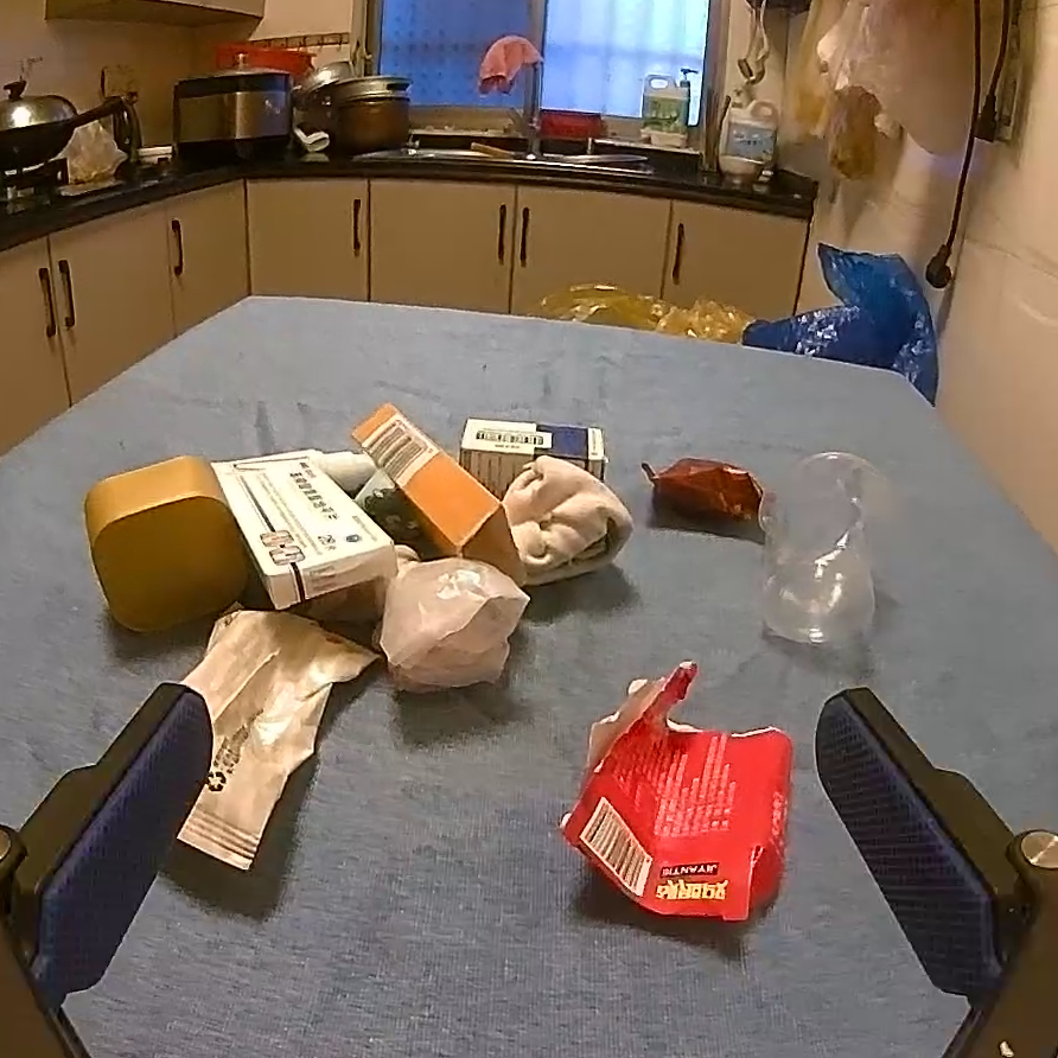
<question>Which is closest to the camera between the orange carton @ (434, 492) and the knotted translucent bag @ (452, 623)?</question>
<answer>The knotted translucent bag.</answer>
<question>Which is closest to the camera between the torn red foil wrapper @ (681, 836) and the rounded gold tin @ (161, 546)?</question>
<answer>The torn red foil wrapper.</answer>
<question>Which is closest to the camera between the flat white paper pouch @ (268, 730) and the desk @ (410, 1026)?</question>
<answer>The desk.</answer>
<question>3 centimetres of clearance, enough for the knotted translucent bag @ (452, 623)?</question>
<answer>No.</answer>
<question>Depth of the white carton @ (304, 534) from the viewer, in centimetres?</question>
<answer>Approximately 27.4 centimetres.</answer>
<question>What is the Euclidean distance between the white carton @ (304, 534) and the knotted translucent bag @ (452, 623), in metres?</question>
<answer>Approximately 0.073 metres.</answer>
